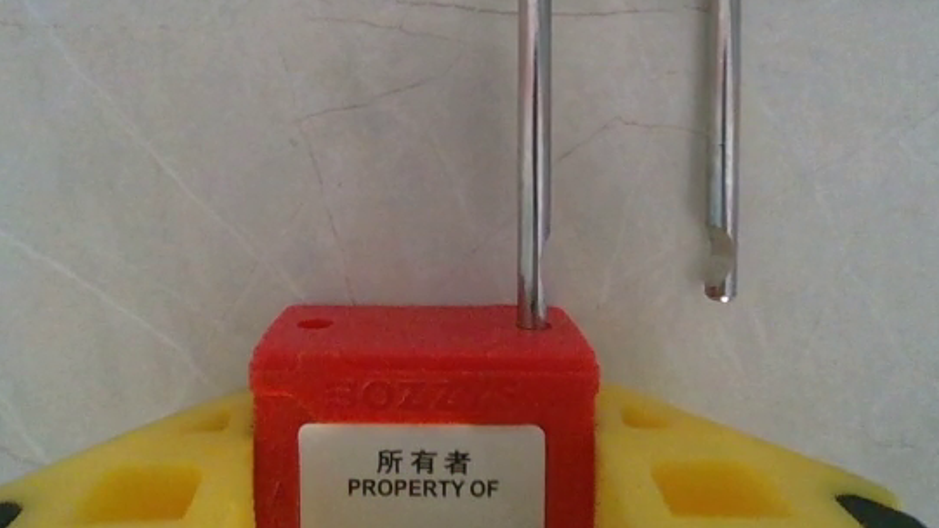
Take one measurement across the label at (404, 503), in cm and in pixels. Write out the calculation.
Actual size: about 2.6 cm
Endpoints: (301, 503), (544, 503)
Size in the image = 544 - 301 = 243 px
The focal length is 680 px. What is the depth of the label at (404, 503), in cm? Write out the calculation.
Depth = focal length * actual size / size in the image = 680 * 2.6 / 243 = 7.3 cm
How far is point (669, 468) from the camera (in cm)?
7.0
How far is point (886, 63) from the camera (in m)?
0.090
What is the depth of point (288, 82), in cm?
9.2
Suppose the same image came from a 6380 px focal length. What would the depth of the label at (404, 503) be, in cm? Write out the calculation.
Depth = focal length * actual size / size in the image = 6380 * 2.6 / 243 = 68.3 cm
